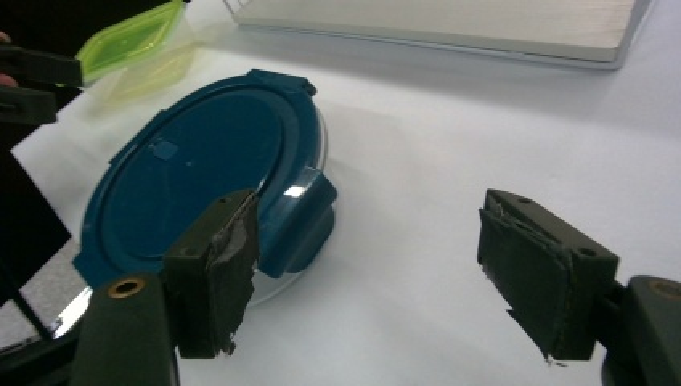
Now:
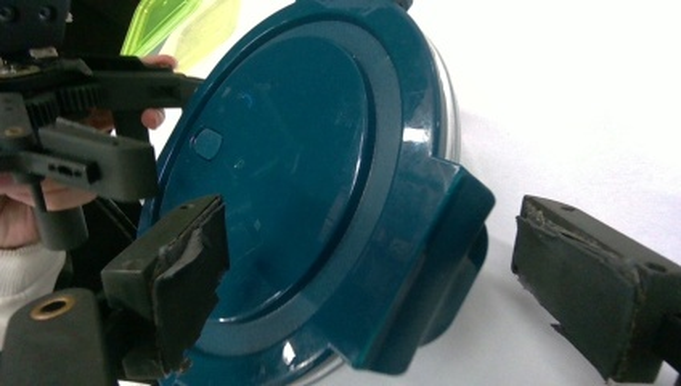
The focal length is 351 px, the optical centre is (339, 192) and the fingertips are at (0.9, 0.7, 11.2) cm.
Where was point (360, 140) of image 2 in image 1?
[273, 158]
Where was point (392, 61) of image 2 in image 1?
[298, 121]
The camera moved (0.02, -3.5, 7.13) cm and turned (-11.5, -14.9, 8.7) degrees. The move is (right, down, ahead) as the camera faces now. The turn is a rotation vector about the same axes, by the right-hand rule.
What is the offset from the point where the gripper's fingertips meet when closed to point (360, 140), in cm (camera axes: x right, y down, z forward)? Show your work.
Same point in image 1: (273, 158)
Lens distortion: small
Corrected for the turn = (273, 158) rotated by (11.5, 14.9, -8.7) degrees = (354, 89)
Disparity in y = 89 - 140 = -51 px
Pixels from centre = 89 - 192 = -103 px
Depth = (focal length × move down - pixels from centre × move ahead) / disparity = (351 × (-3.5) - (-103) × 7.13) / (-51) = (-1228.5 - (-734.39)) / (-51) = -494.11 / (-51) = 9.7 cm
Right of the camera = (x - centre x) × depth / focal length = (360 - 339) × 9.7 / 351 = 0.6 cm
Down from the camera = (y - centre y) × depth / focal length = (140 - 192) × 9.7 / 351 = -1.4 cm
Offset = (right, down, depth) - fingertips = (0.6, -1.4, 9.7) - (0.9, 0.7, 11.2) = (-0.3, -2.1, -1.5) cm
Between the fingers? no
